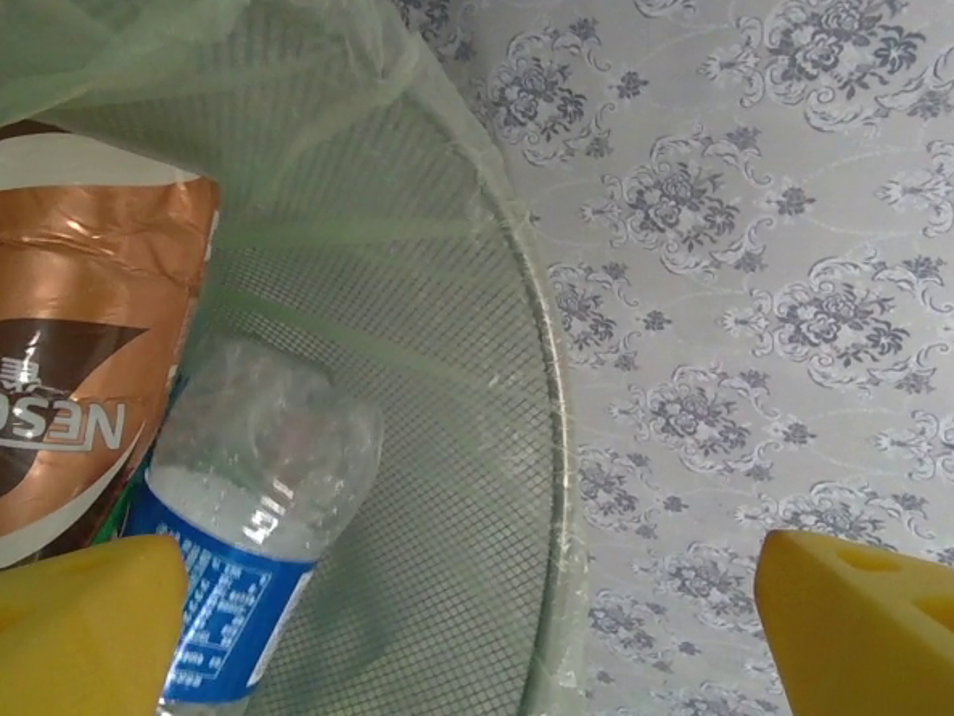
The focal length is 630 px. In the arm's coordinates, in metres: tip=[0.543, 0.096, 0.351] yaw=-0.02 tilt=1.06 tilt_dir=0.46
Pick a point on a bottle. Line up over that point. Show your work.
Bottle: pixel (263, 467)
Going straight down, the gripper lands at: (81, 467)
Error right in the picture ≈ 0.039 m
Error up in the picture ≈ -0.005 m
Picture right, in the arm's axes = (cos(yaw), sin(yaw)) = (cos(-0.02), sin(-0.02)) = (1.000, -0.020)
Picture up, in the arm's axes = (-sin(yaw), cos(yaw)) = (0.020, 1.000)
Move = error right × picture right + error up × picture up = 0.039 × (1.000, -0.020) + (-0.005) × (0.020, 1.000) = (0.039, -0.006) m
New position = tip + move = (0.543, 0.096) + (0.039, -0.006) = (0.582, 0.090) m
Distance to move = √(0.039² + (-0.006)²) = 0.039 m
Already lined up (within 0.02 m)? 0.039 ≥ 0.02, so no
